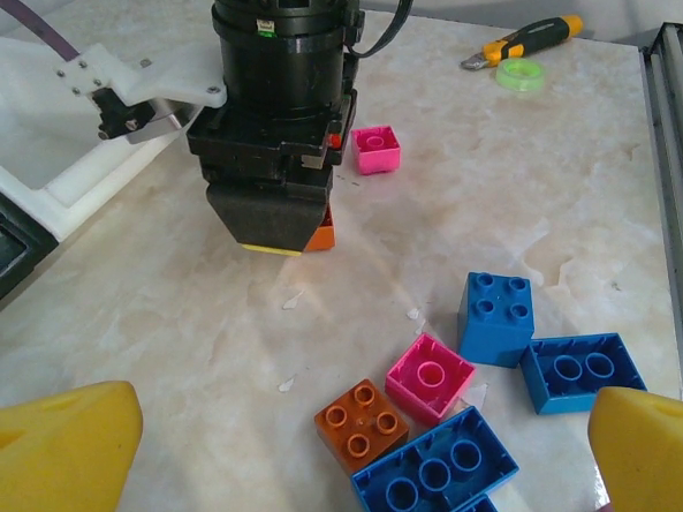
Are my fingertips within 20 centimetres of the tape roll? Reply YES or NO. NO
